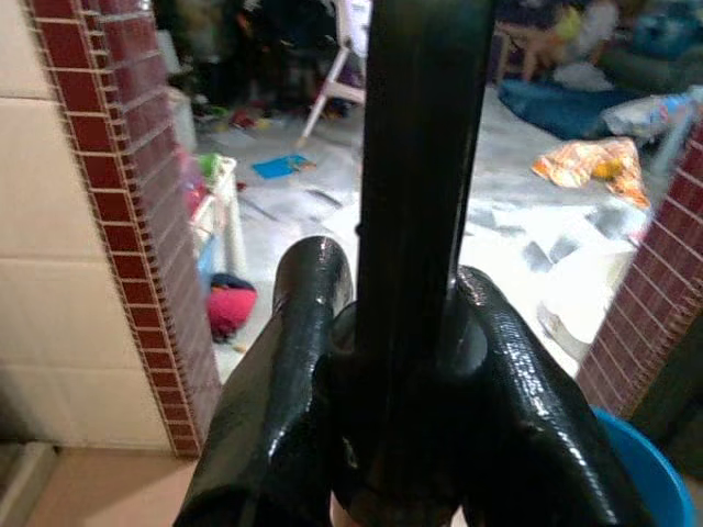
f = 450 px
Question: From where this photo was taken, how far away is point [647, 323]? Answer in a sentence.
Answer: Point [647, 323] is at a depth of 81.6 cm.

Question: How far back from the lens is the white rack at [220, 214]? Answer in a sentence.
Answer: In this image, the depth of the white rack at [220, 214] is roughly 110.7 cm.

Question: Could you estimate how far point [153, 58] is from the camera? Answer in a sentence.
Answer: Looking through the camera, point [153, 58] is about 62.1 cm away.

